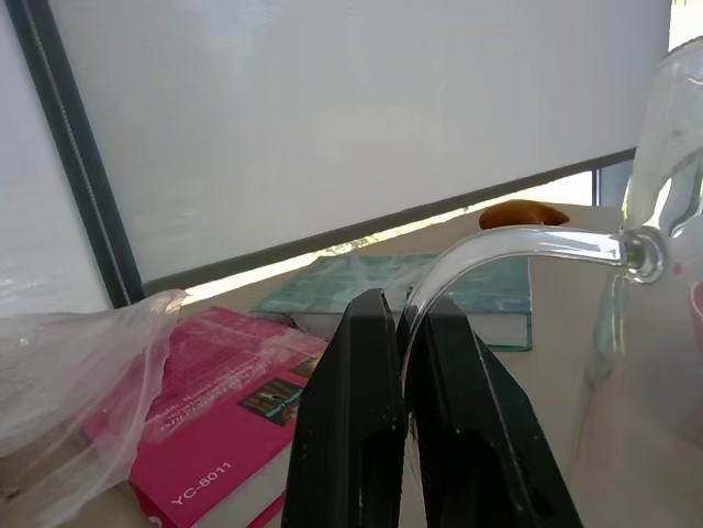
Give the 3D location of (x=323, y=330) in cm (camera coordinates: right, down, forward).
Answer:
(-2.5, 5.8, 38.8)

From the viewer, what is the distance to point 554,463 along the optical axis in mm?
58

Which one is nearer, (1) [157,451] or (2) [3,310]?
(1) [157,451]

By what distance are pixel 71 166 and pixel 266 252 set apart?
31.5 cm

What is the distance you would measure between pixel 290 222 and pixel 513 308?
505 mm

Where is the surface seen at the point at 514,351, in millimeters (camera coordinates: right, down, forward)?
(126, 66, 332)

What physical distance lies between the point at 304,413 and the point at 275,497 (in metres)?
0.189

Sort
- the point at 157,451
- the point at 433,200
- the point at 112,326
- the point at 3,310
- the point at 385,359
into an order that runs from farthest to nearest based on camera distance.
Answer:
the point at 433,200
the point at 3,310
the point at 112,326
the point at 157,451
the point at 385,359

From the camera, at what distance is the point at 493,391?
66 millimetres

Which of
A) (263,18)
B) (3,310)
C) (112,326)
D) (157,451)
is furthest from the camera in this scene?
(263,18)

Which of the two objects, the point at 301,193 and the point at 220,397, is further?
the point at 301,193

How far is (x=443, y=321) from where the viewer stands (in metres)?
0.077

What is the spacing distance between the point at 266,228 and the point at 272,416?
529 millimetres

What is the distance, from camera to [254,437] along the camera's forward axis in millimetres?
237

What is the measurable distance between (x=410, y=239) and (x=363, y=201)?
0.661ft

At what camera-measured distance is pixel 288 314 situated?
0.399m

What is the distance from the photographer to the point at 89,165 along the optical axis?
2.054 ft

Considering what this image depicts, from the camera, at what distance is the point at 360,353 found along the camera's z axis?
0.229 ft

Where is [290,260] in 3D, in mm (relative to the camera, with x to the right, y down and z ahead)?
(-109, -11, 777)

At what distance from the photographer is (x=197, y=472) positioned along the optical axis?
217 millimetres

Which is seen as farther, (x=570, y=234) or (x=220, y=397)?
(x=220, y=397)

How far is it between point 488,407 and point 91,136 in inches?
28.07

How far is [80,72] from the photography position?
59.7 cm
